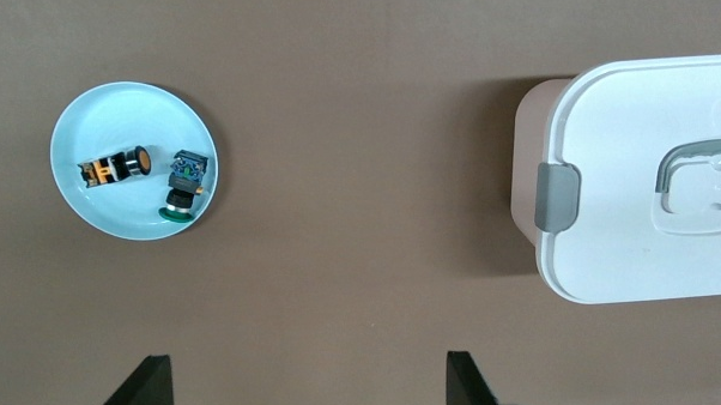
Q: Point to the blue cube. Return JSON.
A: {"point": null}
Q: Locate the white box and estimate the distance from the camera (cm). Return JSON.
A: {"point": [637, 193], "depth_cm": 42.4}
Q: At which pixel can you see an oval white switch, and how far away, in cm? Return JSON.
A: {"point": null, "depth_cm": null}
